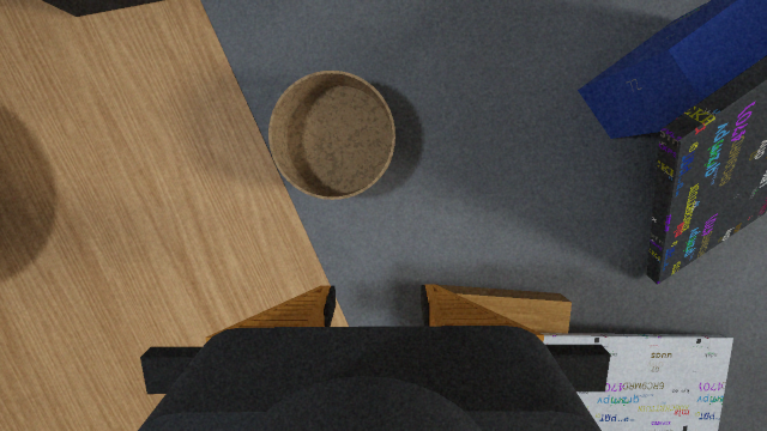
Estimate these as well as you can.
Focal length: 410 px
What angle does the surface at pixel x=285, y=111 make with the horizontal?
89°

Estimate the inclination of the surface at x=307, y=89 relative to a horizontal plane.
88°

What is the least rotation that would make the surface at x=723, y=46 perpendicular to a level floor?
90°

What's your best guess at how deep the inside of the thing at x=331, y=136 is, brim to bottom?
1.0 inches

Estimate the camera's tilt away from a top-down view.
7°

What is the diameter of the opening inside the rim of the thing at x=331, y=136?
2.2 inches

